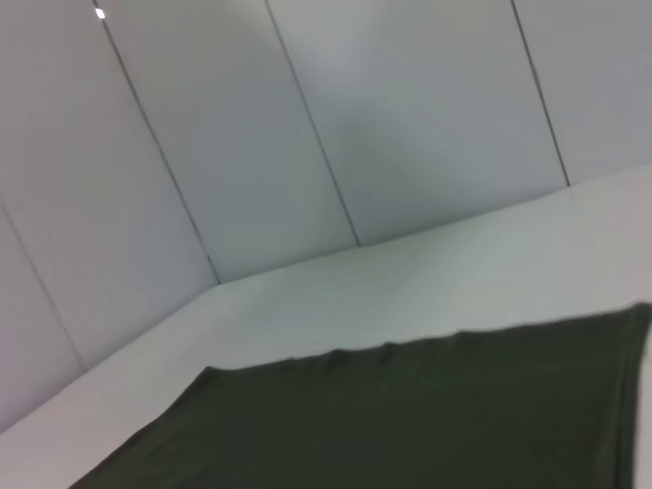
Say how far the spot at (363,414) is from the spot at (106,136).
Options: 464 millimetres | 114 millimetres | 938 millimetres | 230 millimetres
938 millimetres
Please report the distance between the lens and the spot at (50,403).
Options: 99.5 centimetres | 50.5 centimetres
99.5 centimetres
